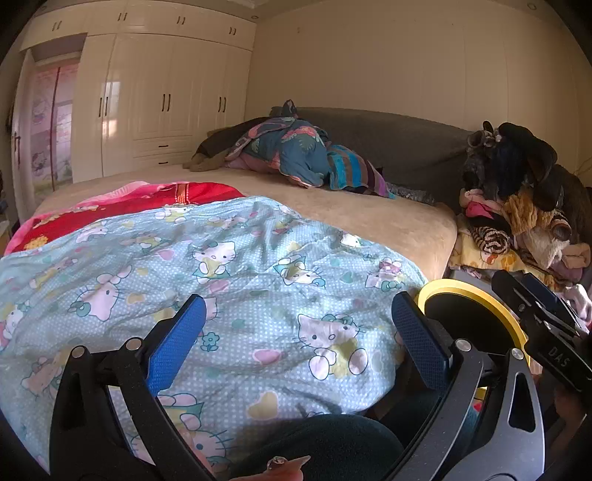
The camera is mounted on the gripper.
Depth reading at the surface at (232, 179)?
The surface at (232, 179) appears at a camera distance of 1.27 meters.
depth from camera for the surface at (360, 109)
The depth of the surface at (360, 109) is 1.86 meters.
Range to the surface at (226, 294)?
The camera is separated from the surface at (226, 294) by 0.34 meters.
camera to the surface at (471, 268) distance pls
The z-distance from the camera to the surface at (471, 268) is 0.86 meters.
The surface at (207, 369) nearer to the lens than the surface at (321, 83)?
Yes
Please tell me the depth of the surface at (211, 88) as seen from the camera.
Along the camera's viewing axis, the surface at (211, 88) is 2.39 meters out.
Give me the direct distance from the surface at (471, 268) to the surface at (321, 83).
Straight-line distance, the surface at (471, 268) to the surface at (321, 83): 2.23 meters.
